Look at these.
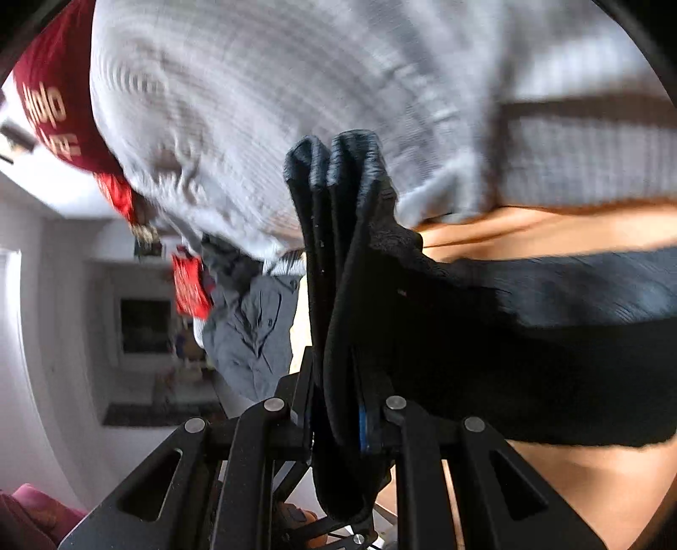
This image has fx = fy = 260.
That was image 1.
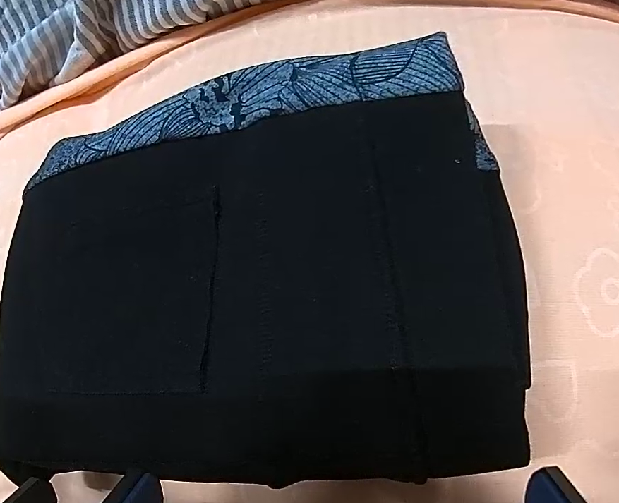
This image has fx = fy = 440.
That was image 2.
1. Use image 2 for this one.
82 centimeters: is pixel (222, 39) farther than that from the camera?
no
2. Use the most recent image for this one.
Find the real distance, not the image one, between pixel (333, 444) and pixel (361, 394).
It comes to 1.9 centimeters.
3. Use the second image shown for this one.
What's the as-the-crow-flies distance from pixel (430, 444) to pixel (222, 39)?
approx 36.1 centimeters
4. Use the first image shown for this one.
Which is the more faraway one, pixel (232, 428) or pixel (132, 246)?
pixel (132, 246)
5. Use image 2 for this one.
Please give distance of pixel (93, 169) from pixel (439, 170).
Close to 16.0 centimeters.
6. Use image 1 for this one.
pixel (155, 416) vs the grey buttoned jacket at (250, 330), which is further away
pixel (155, 416)
